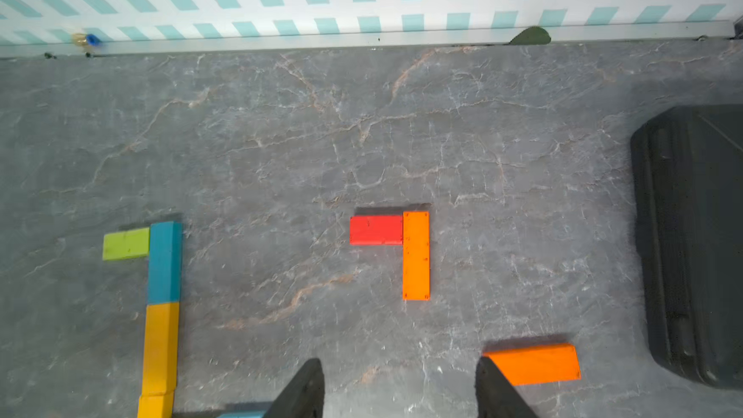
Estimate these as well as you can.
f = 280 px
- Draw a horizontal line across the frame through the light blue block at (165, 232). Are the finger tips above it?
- No
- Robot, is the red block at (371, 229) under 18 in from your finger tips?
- Yes
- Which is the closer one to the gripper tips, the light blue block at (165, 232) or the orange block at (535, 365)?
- The orange block
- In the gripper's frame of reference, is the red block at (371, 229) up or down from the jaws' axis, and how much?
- Down 2.6 in
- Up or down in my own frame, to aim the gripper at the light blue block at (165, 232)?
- Down
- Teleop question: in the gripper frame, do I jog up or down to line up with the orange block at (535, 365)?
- Down
